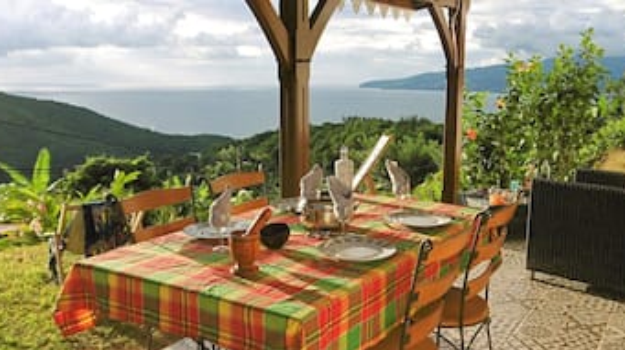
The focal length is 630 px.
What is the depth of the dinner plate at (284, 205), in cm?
308.2
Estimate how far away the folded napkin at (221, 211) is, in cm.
244.5
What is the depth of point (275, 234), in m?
2.33
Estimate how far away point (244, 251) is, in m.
2.02
